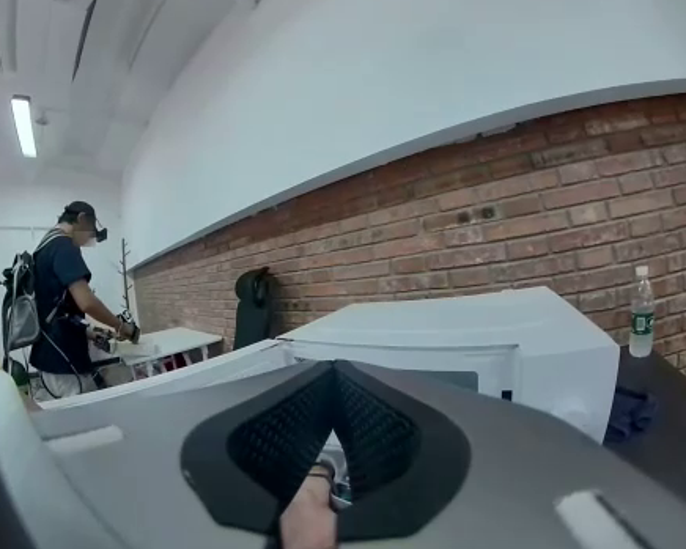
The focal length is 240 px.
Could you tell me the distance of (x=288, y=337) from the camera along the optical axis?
15.61 inches

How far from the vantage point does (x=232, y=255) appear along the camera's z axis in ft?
4.346

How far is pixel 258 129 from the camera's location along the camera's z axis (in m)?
0.903

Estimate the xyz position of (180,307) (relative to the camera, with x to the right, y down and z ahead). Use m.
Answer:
(-1.471, 0.330, 1.908)

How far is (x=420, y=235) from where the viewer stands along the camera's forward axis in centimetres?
73.0

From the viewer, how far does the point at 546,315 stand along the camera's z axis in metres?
0.263

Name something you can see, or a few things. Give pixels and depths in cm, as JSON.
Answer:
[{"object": "brick wall", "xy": [545, 211], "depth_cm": 52.5}, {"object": "microwave", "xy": [464, 318], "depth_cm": 33.7}]

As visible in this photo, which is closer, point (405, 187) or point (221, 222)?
point (405, 187)

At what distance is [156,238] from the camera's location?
1.823 metres

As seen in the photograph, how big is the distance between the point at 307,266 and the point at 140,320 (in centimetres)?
378.7

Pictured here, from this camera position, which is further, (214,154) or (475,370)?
(214,154)

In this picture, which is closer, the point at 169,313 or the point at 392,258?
the point at 392,258

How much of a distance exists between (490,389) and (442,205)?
57.9 cm

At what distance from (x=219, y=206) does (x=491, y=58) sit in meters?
1.283

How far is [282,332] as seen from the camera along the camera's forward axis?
1142 mm

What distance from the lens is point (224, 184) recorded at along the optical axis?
3.560 ft

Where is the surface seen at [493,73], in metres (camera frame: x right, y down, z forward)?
(0.396, -0.505, 0.425)

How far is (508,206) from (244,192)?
3.371 ft
